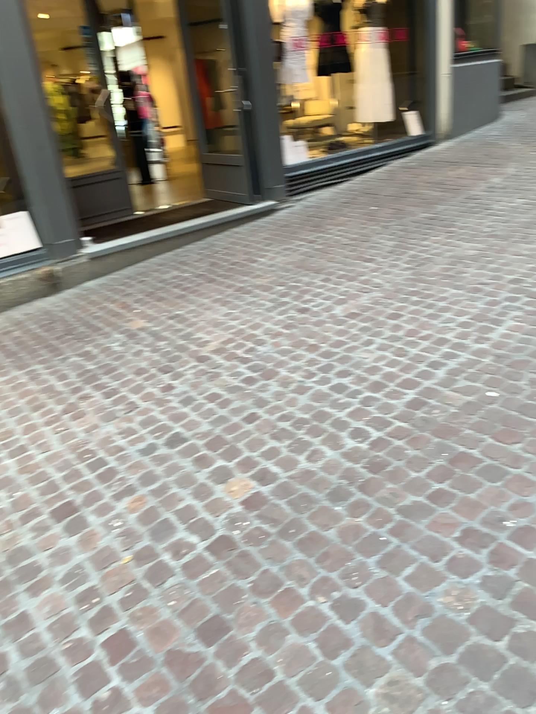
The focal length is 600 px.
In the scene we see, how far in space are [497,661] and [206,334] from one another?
8.33ft

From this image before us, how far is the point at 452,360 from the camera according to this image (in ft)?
9.45

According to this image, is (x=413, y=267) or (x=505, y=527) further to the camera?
(x=413, y=267)

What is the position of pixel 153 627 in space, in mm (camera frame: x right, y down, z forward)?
(-337, 829, 1771)

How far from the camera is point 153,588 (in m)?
1.91

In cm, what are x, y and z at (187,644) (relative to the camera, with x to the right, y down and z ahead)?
(-23, 84, 170)

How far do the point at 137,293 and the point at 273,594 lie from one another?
320 cm

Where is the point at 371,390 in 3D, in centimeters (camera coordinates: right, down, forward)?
(49, 19, 277)

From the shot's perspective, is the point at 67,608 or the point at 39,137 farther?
the point at 39,137

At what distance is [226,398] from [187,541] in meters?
0.96

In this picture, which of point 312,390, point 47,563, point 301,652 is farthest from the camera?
point 312,390

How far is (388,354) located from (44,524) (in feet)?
5.85

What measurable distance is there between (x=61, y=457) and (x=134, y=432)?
340 millimetres

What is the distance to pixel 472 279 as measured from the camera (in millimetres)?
3744

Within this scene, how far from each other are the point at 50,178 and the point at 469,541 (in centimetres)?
400

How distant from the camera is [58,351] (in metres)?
3.84

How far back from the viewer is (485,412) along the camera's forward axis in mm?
2439

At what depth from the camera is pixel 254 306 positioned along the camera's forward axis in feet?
13.0

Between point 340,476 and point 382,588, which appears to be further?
point 340,476

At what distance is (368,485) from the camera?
2.19 meters

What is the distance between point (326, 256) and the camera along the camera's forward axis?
15.0 ft

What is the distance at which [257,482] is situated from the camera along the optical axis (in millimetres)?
2322

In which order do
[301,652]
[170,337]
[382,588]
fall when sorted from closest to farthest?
[301,652], [382,588], [170,337]
